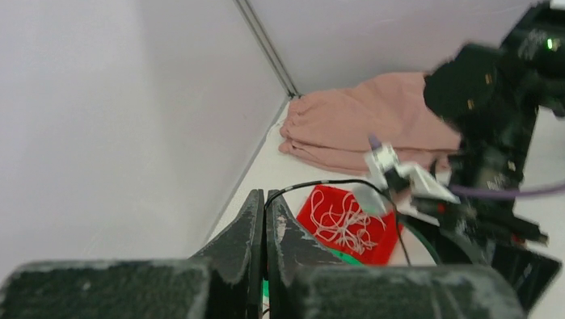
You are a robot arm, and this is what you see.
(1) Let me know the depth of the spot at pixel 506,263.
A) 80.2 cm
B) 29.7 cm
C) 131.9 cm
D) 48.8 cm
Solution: B
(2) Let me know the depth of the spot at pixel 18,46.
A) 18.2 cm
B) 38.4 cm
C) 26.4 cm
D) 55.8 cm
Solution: D
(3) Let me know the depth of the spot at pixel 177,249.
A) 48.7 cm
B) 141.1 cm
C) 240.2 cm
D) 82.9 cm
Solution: D
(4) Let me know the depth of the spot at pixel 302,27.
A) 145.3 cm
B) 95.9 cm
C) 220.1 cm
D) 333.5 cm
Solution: B
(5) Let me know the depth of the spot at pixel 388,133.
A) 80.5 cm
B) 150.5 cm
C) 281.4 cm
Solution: A
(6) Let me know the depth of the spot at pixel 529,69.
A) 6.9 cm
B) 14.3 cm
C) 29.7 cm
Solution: C
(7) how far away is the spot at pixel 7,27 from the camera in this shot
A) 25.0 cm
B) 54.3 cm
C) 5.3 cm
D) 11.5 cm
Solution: B
